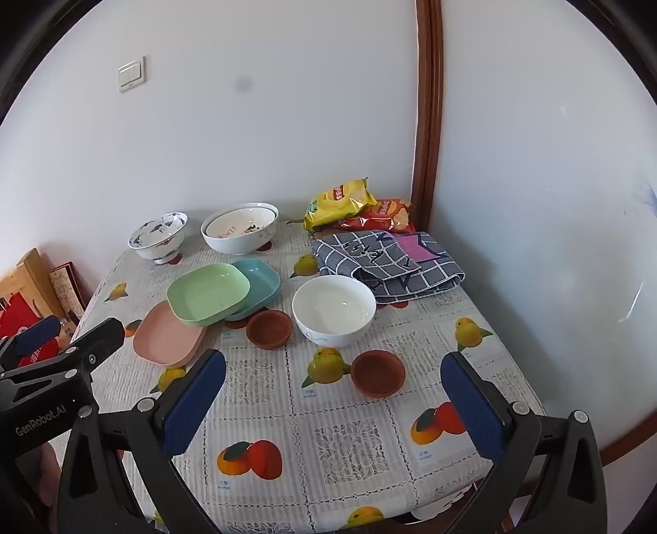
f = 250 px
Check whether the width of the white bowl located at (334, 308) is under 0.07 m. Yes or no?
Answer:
No.
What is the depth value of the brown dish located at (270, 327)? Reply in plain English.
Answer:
Measured from the camera, the brown dish located at (270, 327) is 38.7 cm away.
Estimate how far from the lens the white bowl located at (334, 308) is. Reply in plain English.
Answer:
Looking through the camera, the white bowl located at (334, 308) is about 40.8 cm away.
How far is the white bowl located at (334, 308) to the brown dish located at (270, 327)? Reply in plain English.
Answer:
The brown dish located at (270, 327) lies at a distance from the white bowl located at (334, 308) of about 10.6 cm.
